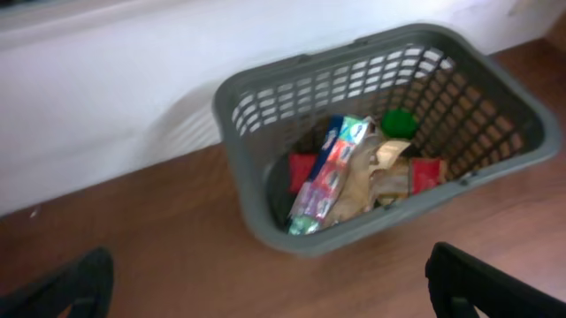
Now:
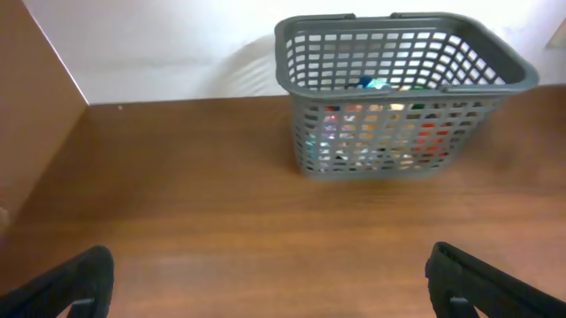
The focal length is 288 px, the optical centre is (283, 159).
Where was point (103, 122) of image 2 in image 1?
[18, 243]
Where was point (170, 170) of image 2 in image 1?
[132, 293]
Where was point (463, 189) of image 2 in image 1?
[464, 218]
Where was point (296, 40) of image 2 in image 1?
[243, 103]
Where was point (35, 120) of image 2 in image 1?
out of view
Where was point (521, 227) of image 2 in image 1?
[530, 251]
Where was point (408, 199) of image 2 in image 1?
[412, 249]
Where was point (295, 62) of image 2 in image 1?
[247, 125]
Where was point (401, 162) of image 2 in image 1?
hidden
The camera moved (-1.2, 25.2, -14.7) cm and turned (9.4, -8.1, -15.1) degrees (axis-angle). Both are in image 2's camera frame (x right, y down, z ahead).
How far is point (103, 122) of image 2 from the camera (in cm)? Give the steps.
Match in image 1: (18, 243)
Lens distortion: small
Corrected for the turn = (18, 243) rotated by (-9.4, 8.1, 15.1) degrees = (59, 220)
Disparity in y = 220 − 122 = 98 px
Pixels from centre = 220 − 159 = 61 px
Depth = (focal length × move down − pixels from centre × move ahead) ÷ disparity = (288 × 25.2 − 61 × (-14.7)) ÷ 98 = (7257.6 − (-896.7)) ÷ 98 = 8154.3 ÷ 98 = 83.2 cm
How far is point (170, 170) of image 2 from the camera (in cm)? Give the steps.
Match in image 1: (132, 293)
Lens distortion: small
Corrected for the turn = (132, 293) rotated by (-9.4, 8.1, 15.1) degrees = (135, 302)
Disparity in y = 302 − 170 = 132 px
Pixels from centre = 302 − 159 = 143 px
Depth = (focal length × move down − pixels from centre × move ahead) ÷ disparity = (288 × 25.2 − 143 × (-14.7)) ÷ 132 = (7257.6 − (-2102.1)) ÷ 132 = 9359.7 ÷ 132 = 70.9 cm
